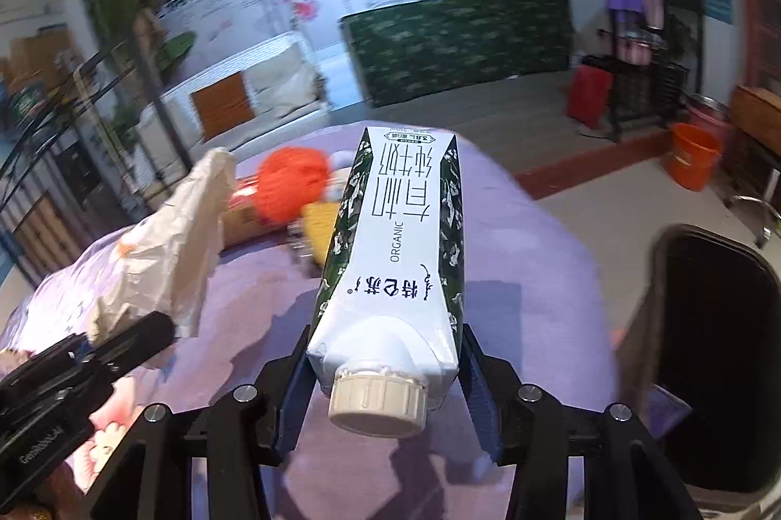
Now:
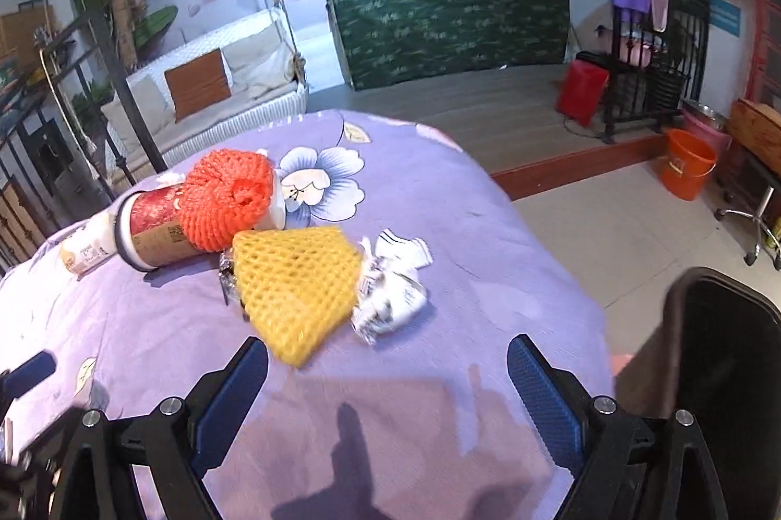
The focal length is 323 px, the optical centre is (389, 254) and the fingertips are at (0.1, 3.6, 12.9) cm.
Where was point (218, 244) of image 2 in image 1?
[289, 215]
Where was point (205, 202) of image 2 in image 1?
[279, 183]
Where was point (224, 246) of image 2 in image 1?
[293, 217]
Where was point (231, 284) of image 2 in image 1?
[301, 245]
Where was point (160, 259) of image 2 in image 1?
[230, 239]
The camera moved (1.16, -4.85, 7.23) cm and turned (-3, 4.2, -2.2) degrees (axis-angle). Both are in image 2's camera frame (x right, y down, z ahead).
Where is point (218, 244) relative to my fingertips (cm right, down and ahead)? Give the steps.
In image 1: (289, 215)
Lens distortion: large, but it has little effect on this depth
Without the rotation = (289, 215) rotated by (3, -4.2, 2.2) degrees = (263, 192)
Shift in y = 192 − 244 = -52 px
Pixels from centre = 192 − 254 = -62 px
Depth = (focal length × move down − pixels from centre × move ahead) ÷ shift = (323 × (-4.85) − (-62) × 7.23) ÷ (-52) = (-1566.55 − (-448.26)) ÷ (-52) = -1118.29 ÷ (-52) = 21.5 cm
Right of the camera ≈ -12.7 cm
Down from the camera ≈ -0.8 cm
Offset = (right, down, depth) − fingertips = (-12.7, -0.8, 21.5) − (0.1, 3.6, 12.9) = (-12.8, -4.4, 8.6) cm
Would the fingertips close on that exact spot? no
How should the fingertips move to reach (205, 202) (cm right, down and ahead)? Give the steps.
In image 1: (279, 183)
Lens distortion: too large to triangulate
Estimated depth ≈ 20.2 cm
Right of the camera ≈ -13.2 cm
Down from the camera ≈ -3.8 cm
Offset = (right, down, depth) − fingertips = (-13.2, -3.8, 20.2) − (0.1, 3.6, 12.9) = (-13.3, -7.4, 7.3) cm
Would the fingertips close on that exact spot? no
